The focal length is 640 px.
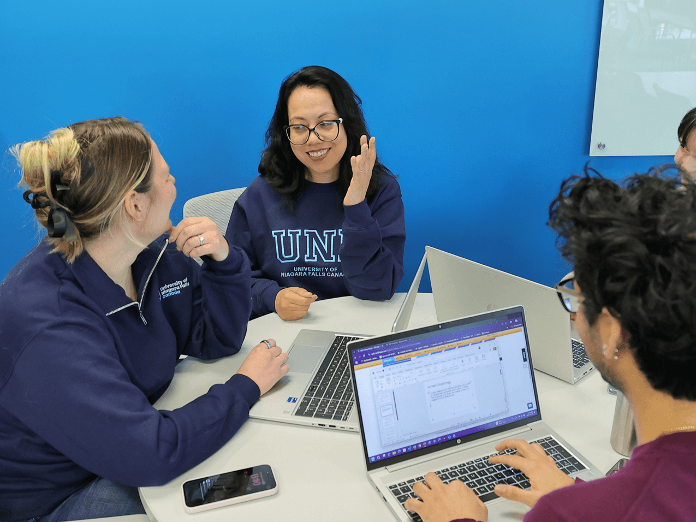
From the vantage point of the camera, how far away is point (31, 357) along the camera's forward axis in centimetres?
116

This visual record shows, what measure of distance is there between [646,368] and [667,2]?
6.94 feet

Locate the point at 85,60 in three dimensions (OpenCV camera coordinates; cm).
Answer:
(-102, -78, 256)

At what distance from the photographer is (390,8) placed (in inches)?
96.9

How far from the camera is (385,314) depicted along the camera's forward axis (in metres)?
1.84

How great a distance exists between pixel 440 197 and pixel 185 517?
1.90 m

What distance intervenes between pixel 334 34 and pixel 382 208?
85 centimetres

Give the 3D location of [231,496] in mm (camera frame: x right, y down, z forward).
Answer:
(-202, 412, 1128)

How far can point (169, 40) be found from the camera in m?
2.53

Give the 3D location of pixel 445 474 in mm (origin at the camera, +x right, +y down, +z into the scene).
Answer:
(176, 383, 1132)

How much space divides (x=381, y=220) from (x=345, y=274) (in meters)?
0.23

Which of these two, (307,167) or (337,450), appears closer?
(337,450)

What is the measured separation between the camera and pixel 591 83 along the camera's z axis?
2.52 m

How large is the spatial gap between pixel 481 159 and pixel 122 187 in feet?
5.72

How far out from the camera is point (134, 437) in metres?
1.14

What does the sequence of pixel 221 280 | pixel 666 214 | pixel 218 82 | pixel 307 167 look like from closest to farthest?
1. pixel 666 214
2. pixel 221 280
3. pixel 307 167
4. pixel 218 82

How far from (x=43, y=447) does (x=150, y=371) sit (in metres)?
0.25

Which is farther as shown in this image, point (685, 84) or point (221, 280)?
point (685, 84)

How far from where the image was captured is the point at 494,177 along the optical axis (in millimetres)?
2688

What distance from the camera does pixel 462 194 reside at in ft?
8.94

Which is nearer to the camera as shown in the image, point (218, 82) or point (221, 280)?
point (221, 280)

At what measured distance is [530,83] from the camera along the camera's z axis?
2534 millimetres

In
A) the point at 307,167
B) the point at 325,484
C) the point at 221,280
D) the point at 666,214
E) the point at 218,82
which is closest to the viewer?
the point at 666,214
